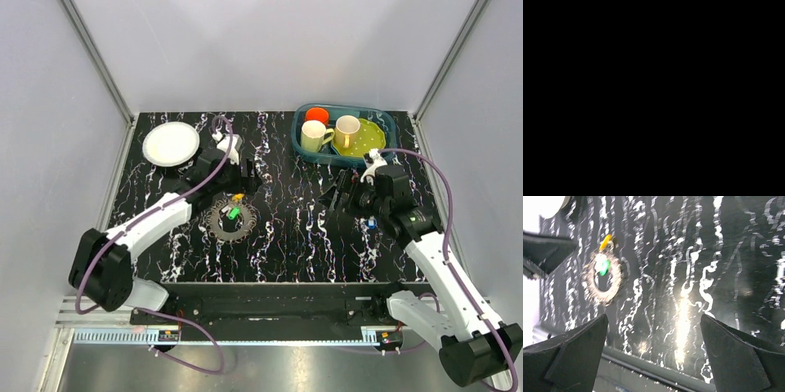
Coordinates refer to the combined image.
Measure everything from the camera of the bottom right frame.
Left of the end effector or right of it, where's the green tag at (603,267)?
Left.
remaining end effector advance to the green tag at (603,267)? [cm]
27.9 cm.
